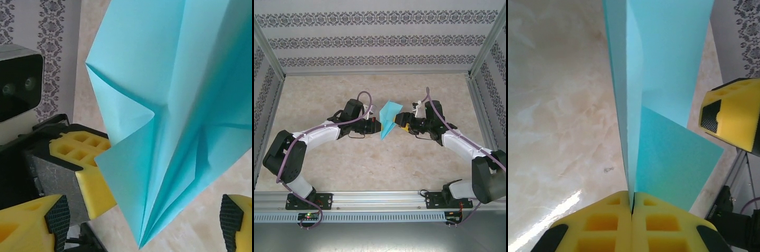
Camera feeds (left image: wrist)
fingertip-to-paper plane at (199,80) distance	2.3 inches
